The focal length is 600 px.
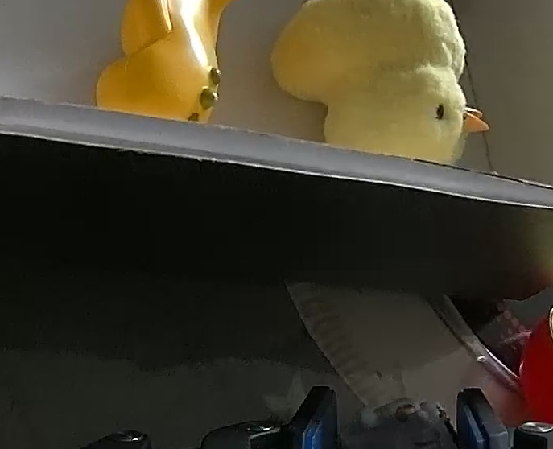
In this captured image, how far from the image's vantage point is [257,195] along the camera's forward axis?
13.3 cm

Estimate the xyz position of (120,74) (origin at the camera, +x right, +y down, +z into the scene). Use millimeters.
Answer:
(-47, -43, 167)

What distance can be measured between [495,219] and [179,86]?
94 mm

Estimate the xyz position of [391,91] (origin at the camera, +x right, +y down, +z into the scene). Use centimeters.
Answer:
(3.4, -4.1, 17.9)

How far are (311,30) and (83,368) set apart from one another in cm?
12.8

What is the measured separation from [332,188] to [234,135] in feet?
0.083

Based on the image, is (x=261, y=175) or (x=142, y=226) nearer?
(x=261, y=175)

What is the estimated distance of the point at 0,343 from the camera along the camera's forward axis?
0.154m

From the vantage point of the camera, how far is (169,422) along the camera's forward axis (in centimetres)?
15.9

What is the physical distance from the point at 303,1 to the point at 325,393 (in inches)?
7.15

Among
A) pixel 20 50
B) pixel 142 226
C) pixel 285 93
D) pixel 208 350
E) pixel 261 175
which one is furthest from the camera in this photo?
pixel 285 93

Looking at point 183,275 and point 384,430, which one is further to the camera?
point 183,275

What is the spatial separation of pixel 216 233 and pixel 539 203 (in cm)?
8.3

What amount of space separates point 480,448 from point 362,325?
0.295ft

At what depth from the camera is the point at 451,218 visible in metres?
0.147

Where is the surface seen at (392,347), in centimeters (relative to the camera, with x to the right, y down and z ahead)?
(3.8, 4.1, 19.3)

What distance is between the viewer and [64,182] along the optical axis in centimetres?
12.4

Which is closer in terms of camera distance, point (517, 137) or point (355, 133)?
point (355, 133)

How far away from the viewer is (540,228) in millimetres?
156

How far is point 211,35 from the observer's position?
18.3 cm

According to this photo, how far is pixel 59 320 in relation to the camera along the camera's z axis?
16.3 cm

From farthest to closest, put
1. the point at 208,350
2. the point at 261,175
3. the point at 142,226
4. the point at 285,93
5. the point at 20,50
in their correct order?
the point at 285,93
the point at 20,50
the point at 208,350
the point at 142,226
the point at 261,175

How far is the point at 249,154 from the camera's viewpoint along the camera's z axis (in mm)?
121
